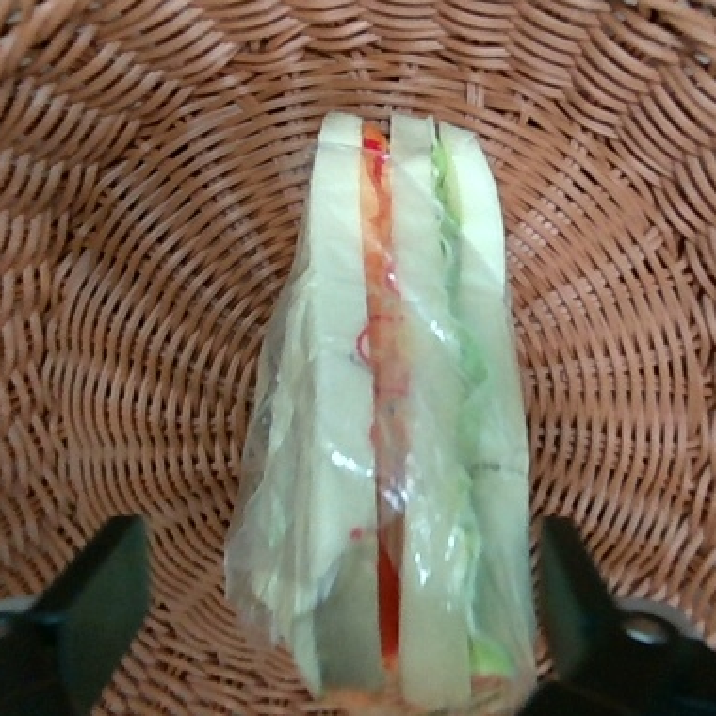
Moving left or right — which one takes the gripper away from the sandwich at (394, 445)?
left
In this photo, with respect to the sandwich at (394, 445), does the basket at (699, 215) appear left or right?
right
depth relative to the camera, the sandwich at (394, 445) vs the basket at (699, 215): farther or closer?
closer
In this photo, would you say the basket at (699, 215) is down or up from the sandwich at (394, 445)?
up
